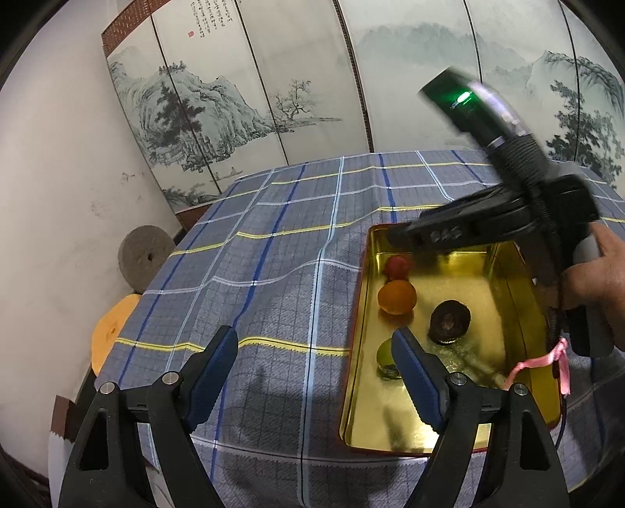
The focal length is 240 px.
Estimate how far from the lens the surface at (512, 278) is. About 7.9 inches.
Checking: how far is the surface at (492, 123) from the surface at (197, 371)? About 6.9 inches.
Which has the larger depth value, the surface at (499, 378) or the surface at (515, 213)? The surface at (499, 378).
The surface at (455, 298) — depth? About 9.0 inches.
